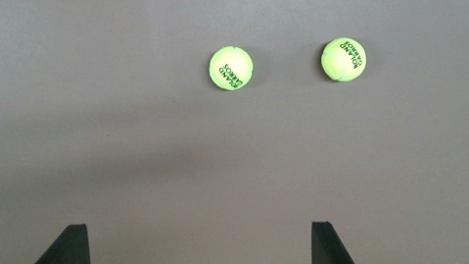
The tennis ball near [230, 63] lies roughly 42.5 cm from the fingertips.
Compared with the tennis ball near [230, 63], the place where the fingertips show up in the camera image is lower.
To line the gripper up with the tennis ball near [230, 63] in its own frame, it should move 2.3 cm to the right and 5.5 cm up.
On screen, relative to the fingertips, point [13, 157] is higher.
